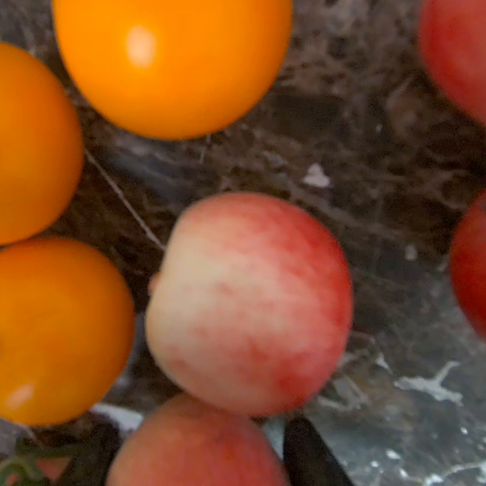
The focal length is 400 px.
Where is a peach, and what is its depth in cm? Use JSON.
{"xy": [249, 305], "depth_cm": 5.5}
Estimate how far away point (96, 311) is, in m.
0.071
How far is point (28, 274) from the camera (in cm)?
7.0
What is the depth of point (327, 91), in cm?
7.5
